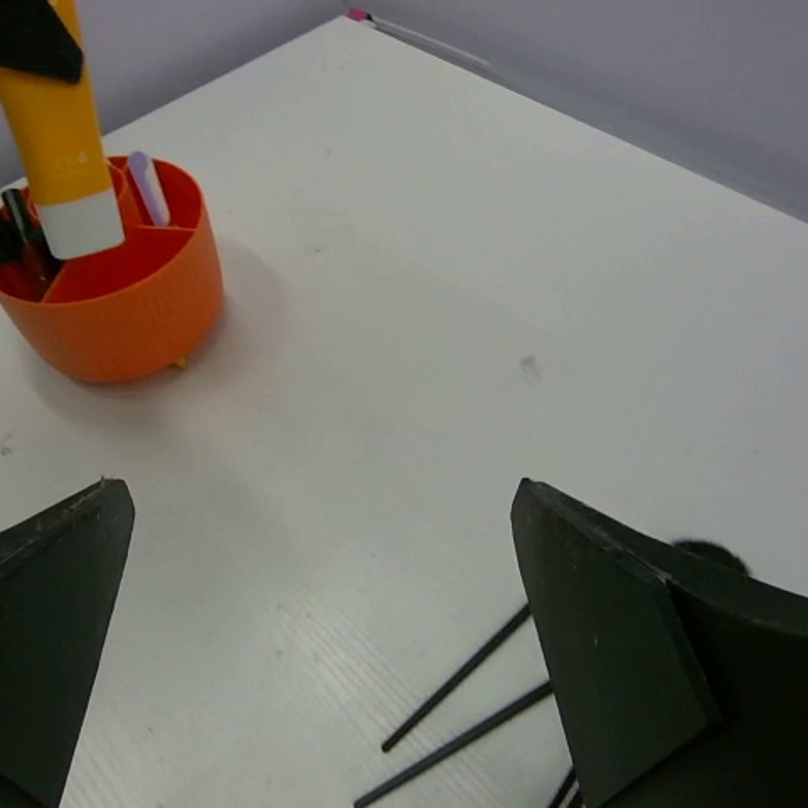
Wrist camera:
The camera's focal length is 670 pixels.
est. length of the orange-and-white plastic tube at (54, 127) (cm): 7.7
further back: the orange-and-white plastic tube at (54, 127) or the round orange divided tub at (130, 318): round orange divided tub
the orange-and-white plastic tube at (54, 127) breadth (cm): 3.2
